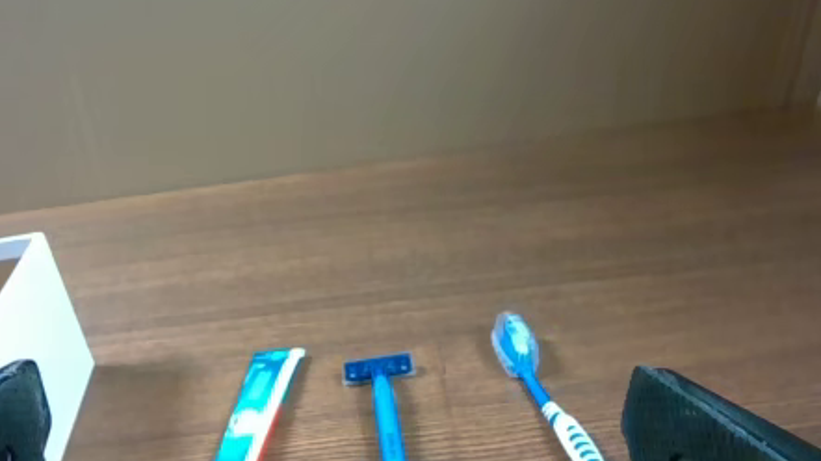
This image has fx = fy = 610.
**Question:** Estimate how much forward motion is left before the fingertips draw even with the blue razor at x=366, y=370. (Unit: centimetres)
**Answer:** 20.0 centimeters along the approach axis.

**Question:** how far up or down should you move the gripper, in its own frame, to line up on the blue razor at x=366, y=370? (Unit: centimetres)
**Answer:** Move 18.2 centimeters down.

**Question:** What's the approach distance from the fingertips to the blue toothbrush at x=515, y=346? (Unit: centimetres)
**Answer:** Looks like 19.8 centimeters.

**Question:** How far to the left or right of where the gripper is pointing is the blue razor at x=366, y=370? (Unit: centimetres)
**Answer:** 0.8 centimeters to the right, roughly.

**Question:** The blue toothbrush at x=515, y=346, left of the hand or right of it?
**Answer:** Right, that's it.

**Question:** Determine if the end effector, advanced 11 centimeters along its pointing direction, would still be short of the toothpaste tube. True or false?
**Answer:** true

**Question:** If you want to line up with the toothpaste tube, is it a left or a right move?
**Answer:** left

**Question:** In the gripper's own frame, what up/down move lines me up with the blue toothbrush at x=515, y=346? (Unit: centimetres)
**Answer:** It's 16.1 centimeters down in the gripper's frame.

